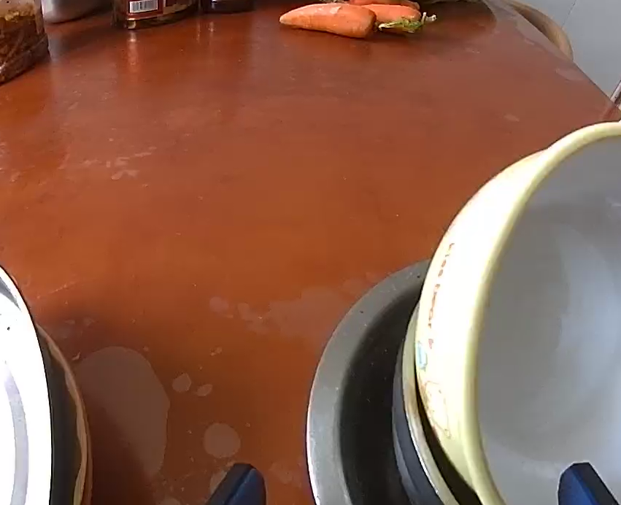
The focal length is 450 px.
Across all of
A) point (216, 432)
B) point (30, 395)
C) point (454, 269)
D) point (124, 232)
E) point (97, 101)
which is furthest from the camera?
point (97, 101)

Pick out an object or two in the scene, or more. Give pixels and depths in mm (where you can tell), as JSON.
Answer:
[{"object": "round wooden table", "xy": [245, 168], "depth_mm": 257}, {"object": "yellow-rimmed bowl", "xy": [595, 336], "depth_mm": 126}, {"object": "metal bowl", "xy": [362, 496], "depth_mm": 100}, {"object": "metal plate", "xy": [0, 411]}]

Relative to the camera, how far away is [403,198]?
250 mm

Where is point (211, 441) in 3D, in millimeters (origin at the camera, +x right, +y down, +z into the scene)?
(-39, 67, 152)

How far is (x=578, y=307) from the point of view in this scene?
126 mm

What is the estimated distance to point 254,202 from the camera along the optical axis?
9.35 inches

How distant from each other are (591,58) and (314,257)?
1636mm

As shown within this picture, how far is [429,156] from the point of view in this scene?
11.11 inches

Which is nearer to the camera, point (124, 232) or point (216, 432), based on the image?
point (216, 432)

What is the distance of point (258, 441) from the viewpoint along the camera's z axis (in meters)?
0.15

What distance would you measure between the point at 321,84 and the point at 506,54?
0.27 meters

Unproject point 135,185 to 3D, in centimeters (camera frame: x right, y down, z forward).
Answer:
(-10.1, -4.1, 24.3)

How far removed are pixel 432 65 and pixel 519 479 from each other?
1.235 ft

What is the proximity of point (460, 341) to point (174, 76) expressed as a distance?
0.33 meters

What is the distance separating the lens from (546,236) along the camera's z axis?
11.9 centimetres

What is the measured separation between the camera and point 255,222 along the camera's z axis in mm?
228

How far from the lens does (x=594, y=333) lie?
126 millimetres

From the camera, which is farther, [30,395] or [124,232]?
[124,232]
